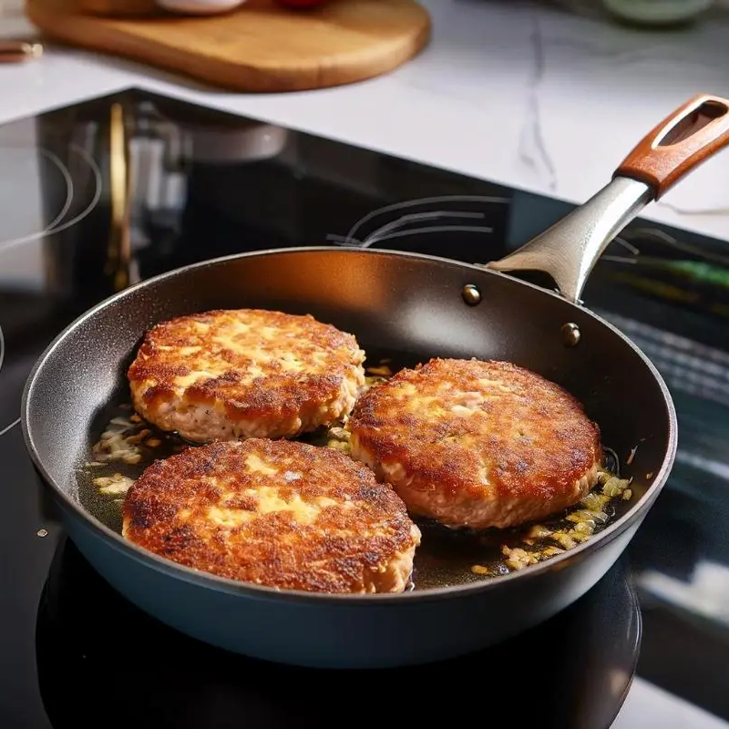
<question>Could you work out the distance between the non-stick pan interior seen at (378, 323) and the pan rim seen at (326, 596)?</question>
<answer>~24.7 centimetres.</answer>
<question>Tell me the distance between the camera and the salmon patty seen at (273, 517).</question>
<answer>~58.8 centimetres.</answer>
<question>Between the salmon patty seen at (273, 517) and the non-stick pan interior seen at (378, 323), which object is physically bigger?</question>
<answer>The non-stick pan interior.</answer>
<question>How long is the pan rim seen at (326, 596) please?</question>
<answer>~21.0 centimetres.</answer>
